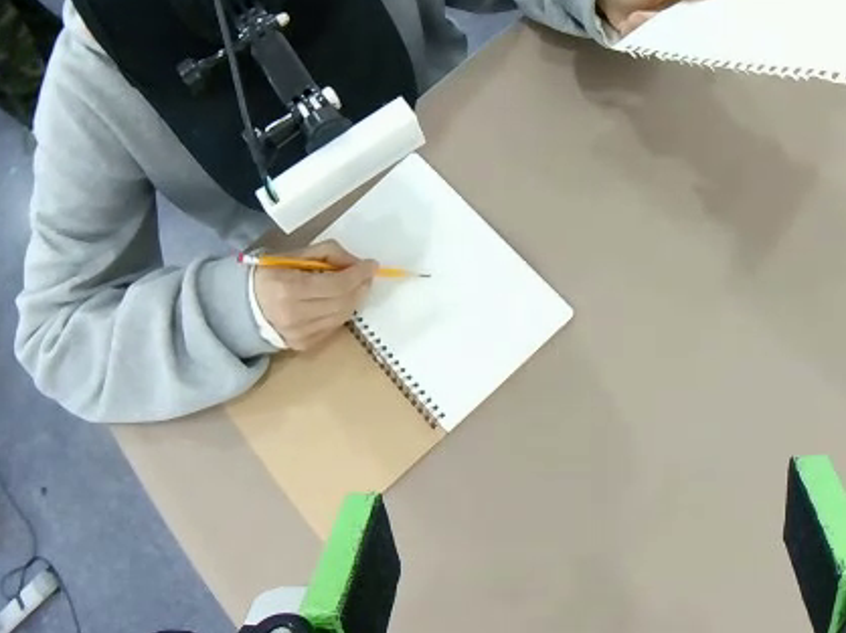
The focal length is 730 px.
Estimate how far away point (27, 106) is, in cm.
165.2
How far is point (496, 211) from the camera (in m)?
0.62
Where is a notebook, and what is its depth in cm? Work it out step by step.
Location: (448, 332)
Edges: (369, 349), (494, 231)
Span in the image = sqrt((494 - 369)**2 + (349 - 231)**2) = 172 px
Actual span ~ 14.5 cm
Depth = focal length * actual span / span in the image = 730 * 14.5 / 172 = 61.5 cm
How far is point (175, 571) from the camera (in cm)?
140.3
